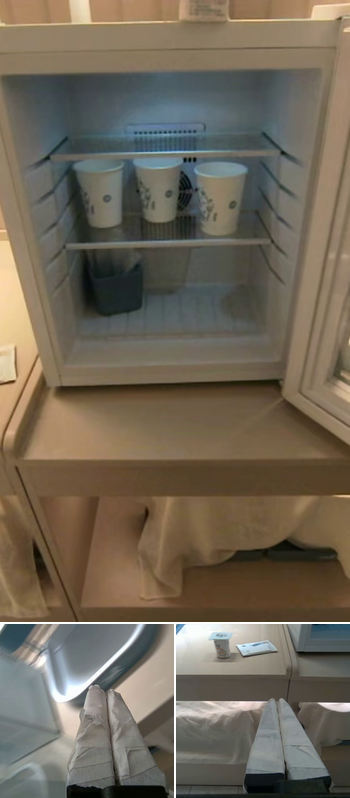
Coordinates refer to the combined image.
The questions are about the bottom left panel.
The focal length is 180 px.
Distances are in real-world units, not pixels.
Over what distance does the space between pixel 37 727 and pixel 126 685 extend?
25.7 cm

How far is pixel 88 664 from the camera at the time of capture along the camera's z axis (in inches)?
21.77

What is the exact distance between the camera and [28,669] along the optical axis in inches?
23.91

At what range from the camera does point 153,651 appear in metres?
0.408

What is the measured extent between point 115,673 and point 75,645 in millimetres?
250

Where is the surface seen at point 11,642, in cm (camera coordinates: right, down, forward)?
(-17.5, -15.9, 42.9)

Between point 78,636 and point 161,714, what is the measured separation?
0.395m

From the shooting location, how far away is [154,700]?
1.231ft

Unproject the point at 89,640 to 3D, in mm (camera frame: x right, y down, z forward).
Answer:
(7, -221, 581)

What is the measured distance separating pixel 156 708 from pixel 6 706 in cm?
35.5

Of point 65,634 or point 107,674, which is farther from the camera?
point 65,634

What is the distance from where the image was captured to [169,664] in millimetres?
371

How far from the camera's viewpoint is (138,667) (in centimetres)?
42.7

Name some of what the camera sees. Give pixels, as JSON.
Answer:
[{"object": "grey-white tray", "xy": [105, 656]}]

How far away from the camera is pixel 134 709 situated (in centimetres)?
40.5

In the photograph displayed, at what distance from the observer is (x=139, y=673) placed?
422 mm

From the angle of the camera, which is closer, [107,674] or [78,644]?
[107,674]
